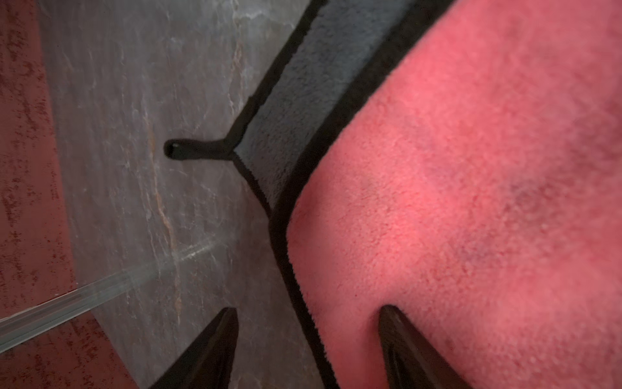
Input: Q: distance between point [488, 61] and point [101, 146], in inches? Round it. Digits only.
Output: 12
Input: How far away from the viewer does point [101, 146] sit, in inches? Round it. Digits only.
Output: 9
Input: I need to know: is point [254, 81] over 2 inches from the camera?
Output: yes
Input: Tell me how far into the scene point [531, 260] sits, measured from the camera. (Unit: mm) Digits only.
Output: 65
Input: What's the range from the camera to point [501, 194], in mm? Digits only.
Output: 66
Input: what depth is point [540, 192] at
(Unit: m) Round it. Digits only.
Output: 0.06
